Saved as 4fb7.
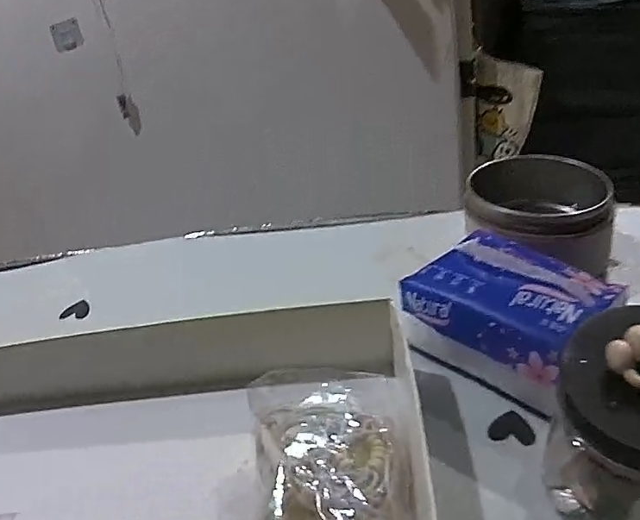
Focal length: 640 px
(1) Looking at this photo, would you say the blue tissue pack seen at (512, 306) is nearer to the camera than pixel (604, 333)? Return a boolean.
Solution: False
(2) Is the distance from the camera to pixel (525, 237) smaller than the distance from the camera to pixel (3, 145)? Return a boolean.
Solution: True
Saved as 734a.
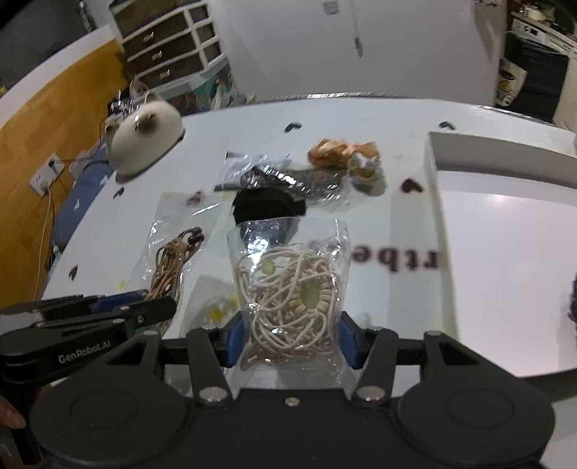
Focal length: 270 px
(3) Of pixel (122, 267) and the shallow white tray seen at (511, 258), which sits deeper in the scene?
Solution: Pixel (122, 267)
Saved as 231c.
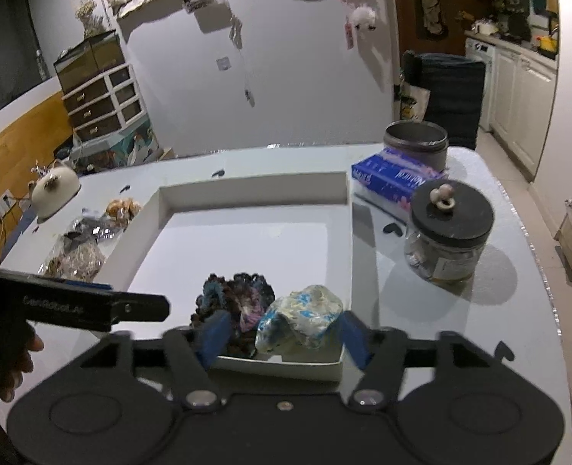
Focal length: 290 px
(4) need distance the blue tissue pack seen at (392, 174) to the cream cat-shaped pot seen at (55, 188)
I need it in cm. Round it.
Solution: 84 cm
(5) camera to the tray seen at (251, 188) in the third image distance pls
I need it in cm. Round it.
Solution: 43 cm
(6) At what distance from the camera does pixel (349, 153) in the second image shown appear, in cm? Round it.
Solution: 31 cm
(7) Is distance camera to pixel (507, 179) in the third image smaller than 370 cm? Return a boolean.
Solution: True
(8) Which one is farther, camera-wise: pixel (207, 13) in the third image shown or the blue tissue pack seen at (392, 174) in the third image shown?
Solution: Pixel (207, 13) in the third image shown
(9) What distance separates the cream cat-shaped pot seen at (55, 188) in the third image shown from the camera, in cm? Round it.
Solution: 61 cm
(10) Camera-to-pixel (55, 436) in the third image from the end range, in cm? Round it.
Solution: 38 cm
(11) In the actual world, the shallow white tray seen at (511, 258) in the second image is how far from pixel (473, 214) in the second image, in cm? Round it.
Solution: 7 cm
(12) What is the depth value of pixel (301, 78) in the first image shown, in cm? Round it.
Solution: 111 cm
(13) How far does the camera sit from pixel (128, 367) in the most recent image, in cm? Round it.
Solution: 6 cm
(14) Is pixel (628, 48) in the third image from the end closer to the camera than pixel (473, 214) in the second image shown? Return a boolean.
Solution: False
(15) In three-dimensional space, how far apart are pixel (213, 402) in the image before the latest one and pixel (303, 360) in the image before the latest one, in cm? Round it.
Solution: 8 cm
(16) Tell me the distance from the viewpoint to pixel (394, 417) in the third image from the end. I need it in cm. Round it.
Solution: 35 cm
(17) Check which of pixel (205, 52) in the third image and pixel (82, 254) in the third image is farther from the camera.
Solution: Pixel (205, 52) in the third image
